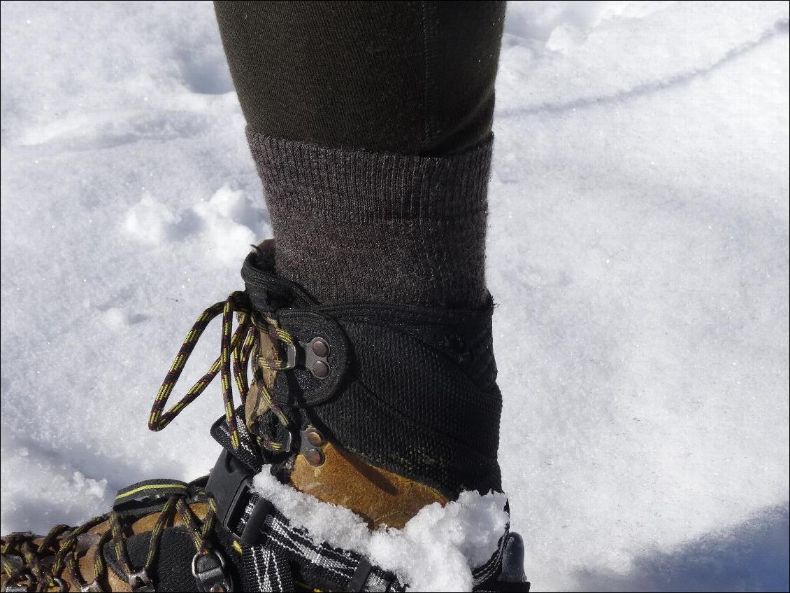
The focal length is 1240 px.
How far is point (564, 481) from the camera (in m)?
0.832
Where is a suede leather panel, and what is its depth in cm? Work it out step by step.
Pixel: (363, 487)
Endpoints: (293, 466), (445, 503)
Size in the image = sqrt((445 - 293)**2 + (503 - 466)**2) = 156 px
Physical size ~ 7.5 cm
Distance from the camera = focal length * physical size / size in the image = 1240 * 7.5 / 156 = 59.6 cm
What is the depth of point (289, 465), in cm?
61.0
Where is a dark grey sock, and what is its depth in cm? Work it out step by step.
Pixel: (377, 221)
Endpoints: (266, 195), (484, 248)
Size in the image = sqrt((484 - 266)**2 + (248 - 195)**2) = 224 px
Physical size ~ 10.6 cm
Distance from the camera = focal length * physical size / size in the image = 1240 * 10.6 / 224 = 58.7 cm
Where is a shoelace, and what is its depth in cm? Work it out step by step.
Pixel: (223, 364)
Endpoints: (158, 430), (266, 316)
Size in the image = sqrt((266 - 158)**2 + (430 - 316)**2) = 157 px
Physical size ~ 7.9 cm
Distance from the camera = focal length * physical size / size in the image = 1240 * 7.9 / 157 = 62.4 cm
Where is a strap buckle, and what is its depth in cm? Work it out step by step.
Pixel: (236, 499)
Endpoints: (219, 454), (254, 543)
Size in the image = sqrt((254 - 219)**2 + (543 - 454)**2) = 96 px
Physical size ~ 4.7 cm
Distance from the camera = focal length * physical size / size in the image = 1240 * 4.7 / 96 = 60.7 cm
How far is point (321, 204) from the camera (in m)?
0.580
